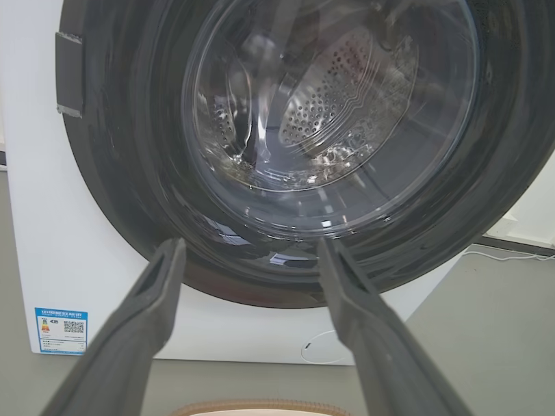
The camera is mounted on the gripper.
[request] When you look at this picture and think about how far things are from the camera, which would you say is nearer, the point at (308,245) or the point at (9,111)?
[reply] point at (9,111)
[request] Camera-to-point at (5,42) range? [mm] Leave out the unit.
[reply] 237
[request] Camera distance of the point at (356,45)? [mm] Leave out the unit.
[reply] 342
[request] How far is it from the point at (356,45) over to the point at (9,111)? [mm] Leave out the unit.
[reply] 331
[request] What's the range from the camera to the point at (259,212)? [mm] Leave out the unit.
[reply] 399
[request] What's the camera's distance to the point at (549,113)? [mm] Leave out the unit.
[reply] 342
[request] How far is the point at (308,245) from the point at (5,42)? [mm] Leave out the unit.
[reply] 354
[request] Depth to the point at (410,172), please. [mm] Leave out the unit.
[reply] 413
